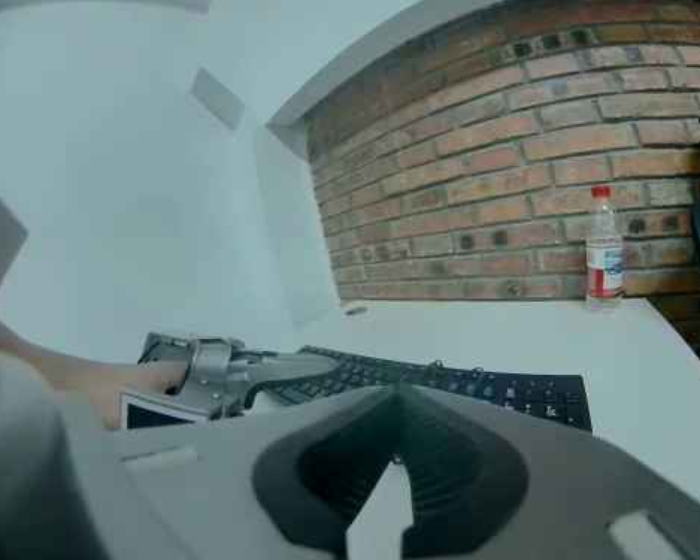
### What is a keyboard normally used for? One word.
Typing

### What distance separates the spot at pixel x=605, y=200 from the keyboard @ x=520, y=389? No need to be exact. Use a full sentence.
The 3D distance between the spot at pixel x=605, y=200 and the keyboard @ x=520, y=389 comes to 39 cm.

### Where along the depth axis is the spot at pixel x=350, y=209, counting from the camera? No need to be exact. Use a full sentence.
The depth of the spot at pixel x=350, y=209 is 79 cm.

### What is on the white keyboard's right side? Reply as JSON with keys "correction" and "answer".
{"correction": "The keyboard is black, not white", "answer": "A block of keys"}

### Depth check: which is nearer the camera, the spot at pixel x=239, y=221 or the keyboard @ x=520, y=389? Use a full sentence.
Of the spot at pixel x=239, y=221 and the keyboard @ x=520, y=389, the shallower in depth is the keyboard @ x=520, y=389.

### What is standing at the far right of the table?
A clear plastic bottle

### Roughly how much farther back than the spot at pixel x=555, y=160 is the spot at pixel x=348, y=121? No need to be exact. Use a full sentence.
Subtracting the depth of the spot at pixel x=555, y=160 from that of the spot at pixel x=348, y=121 gives 38 cm.

